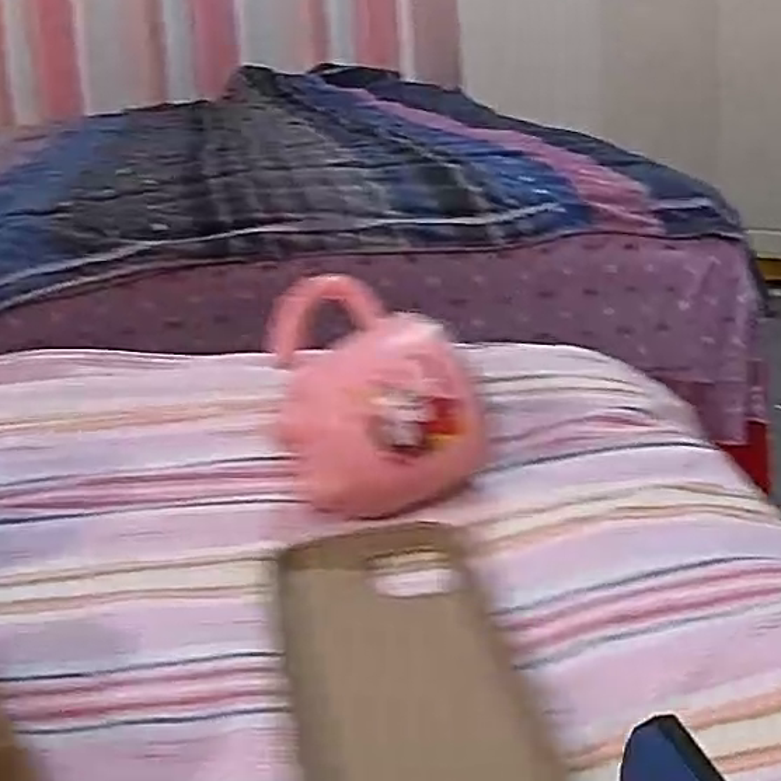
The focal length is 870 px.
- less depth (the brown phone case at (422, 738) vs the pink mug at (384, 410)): The brown phone case
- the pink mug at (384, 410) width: 8 cm
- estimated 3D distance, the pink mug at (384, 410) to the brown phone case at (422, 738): 14 cm
